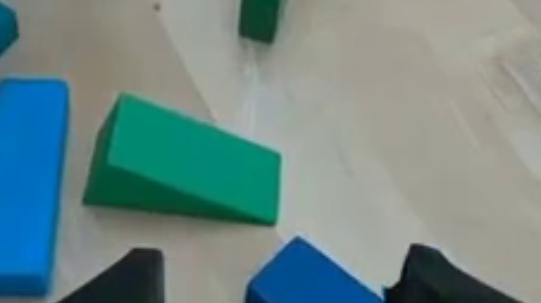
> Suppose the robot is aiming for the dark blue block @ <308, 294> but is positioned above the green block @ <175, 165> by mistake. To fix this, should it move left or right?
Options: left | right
right
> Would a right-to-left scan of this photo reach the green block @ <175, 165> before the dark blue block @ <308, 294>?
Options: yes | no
no
